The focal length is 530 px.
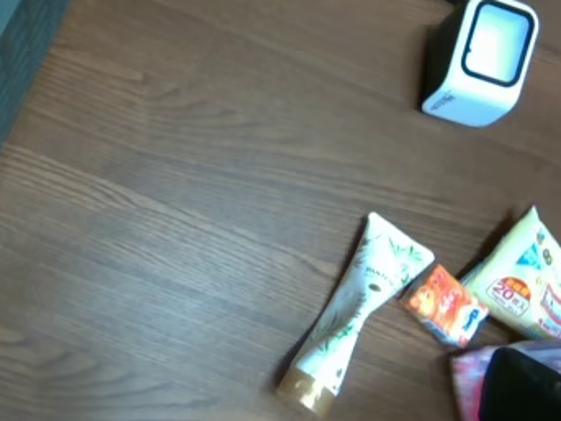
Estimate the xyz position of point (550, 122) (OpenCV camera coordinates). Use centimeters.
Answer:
(33.2, -11.2, 71.9)

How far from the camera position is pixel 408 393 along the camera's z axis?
1.889 feet

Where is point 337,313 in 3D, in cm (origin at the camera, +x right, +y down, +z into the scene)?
(5.3, 10.0, 53.8)

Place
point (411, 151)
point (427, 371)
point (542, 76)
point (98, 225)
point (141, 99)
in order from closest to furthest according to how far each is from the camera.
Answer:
point (98, 225), point (141, 99), point (427, 371), point (411, 151), point (542, 76)

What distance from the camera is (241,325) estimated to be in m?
0.53

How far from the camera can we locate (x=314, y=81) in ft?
2.01

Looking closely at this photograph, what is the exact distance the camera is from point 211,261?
528 mm

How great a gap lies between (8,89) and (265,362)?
1.124 feet

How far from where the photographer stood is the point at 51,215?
480 mm

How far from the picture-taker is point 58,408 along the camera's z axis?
453 millimetres

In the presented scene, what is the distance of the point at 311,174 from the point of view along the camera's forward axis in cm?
58.7

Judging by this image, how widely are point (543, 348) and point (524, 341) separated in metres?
0.05

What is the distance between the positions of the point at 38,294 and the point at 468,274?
45.2 cm

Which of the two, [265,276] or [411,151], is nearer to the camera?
[265,276]

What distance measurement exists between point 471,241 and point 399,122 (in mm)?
157

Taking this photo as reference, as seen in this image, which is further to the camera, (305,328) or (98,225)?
(305,328)

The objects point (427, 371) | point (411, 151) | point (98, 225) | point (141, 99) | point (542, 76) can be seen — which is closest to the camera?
point (98, 225)

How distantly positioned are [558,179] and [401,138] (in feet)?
0.70

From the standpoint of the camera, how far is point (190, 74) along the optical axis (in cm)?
55.9

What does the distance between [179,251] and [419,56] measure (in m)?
0.38

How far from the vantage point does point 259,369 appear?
52.5 cm

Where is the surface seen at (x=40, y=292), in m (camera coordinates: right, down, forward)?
(-0.221, 0.076, 0.464)
